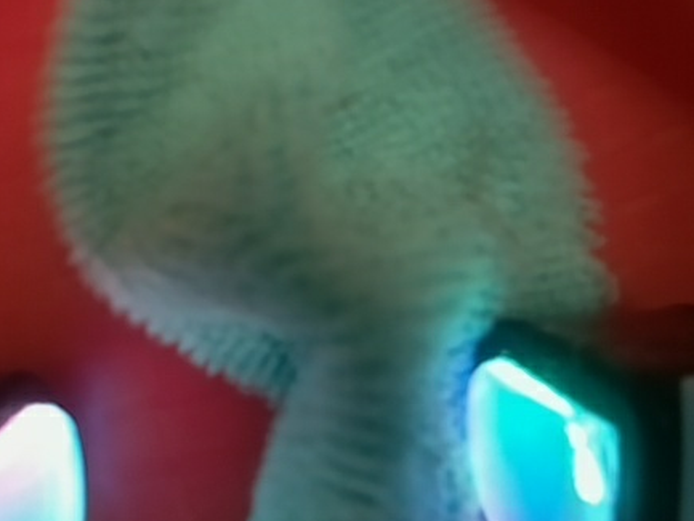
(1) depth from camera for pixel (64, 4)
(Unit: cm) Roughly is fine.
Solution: Estimated at 7 centimetres.
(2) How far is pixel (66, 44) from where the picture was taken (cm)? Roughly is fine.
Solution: Somewhere near 7 centimetres.
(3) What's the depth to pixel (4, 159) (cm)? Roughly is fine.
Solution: Close to 7 centimetres.
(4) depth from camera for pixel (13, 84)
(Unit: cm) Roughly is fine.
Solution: About 7 centimetres from the camera.
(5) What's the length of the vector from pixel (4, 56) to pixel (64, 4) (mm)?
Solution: Somewhere around 13 millimetres.
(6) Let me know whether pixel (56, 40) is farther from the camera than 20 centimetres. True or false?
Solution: False
